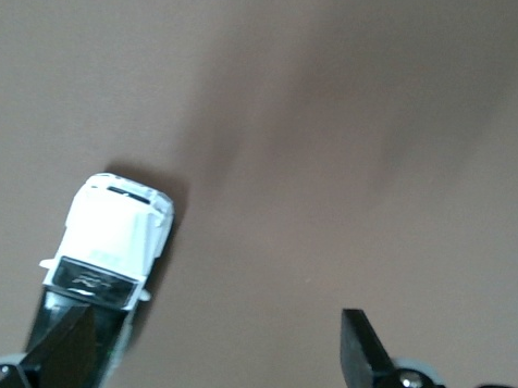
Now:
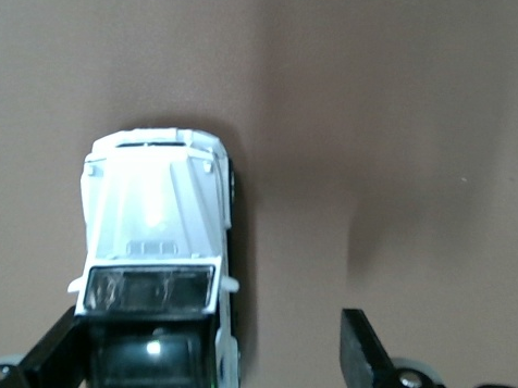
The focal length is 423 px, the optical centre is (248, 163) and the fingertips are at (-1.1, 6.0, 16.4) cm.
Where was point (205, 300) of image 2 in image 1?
[125, 300]
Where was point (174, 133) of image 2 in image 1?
[145, 191]
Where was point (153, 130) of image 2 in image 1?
[133, 184]
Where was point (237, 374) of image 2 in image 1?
[125, 348]
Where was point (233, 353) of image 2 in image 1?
[126, 335]
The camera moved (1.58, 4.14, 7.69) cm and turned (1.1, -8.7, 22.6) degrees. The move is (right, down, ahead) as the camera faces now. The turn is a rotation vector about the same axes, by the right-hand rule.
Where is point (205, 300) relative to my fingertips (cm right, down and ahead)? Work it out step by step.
Match in image 1: (125, 300)
Lens distortion: small
With the camera's turn undone = (125, 300) rotated by (-1.1, 8.7, -22.6) degrees = (252, 330)
Shift in x = 252 - 205 = 47 px
Pixels from centre = 252 - 248 = 4 px
Depth = (focal length · move right - pixels from centre · move ahead) / shift = (423 · 1.58 - 4 · 7.69) / 47 = (668.34 - 30.76) / 47 = 637.58 / 47 = 13.6 cm
Right of the camera = (x - centre x) · depth / focal length = (205 - 248) · 13.6 / 423 = -1.4 cm
Down from the camera = (y - centre y) · depth / focal length = (300 - 163) · 13.6 / 423 = 4.4 cm
From the fingertips = (right, down, depth) - fingertips = (-1.4, 4.4, 13.6) - (-1.1, 6.0, 16.4) = (-0.3, -1.6, -2.8) cm
Would the fingertips close on that exact spot? no
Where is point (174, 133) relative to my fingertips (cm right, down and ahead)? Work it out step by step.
Match in image 1: (145, 191)
Lens distortion: small
With the camera's turn undone = (145, 191) rotated by (-1.1, 8.7, -22.6) degrees = (229, 223)
Shift in y = 223 - 133 = 90 px
Pixels from centre = 223 - 163 = 60 px
Depth = (focal length · move down - pixels from centre · move ahead) / shift = (423 · 4.14 - 60 · 7.69) / 90 = (1751.22 - 461.4) / 90 = 1289.82 / 90 = 14.3 cm
Right of the camera = (x - centre x) · depth / focal length = (174 - 248) · 14.3 / 423 = -2.5 cm
Down from the camera = (y - centre y) · depth / focal length = (133 - 163) · 14.3 / 423 = -1.0 cm
From the fingertips = (right, down, depth) - fingertips = (-2.5, -1.0, 14.3) - (-1.1, 6.0, 16.4) = (-1.4, -7.0, -2.1) cm
Would the fingertips close on that exact spot? no
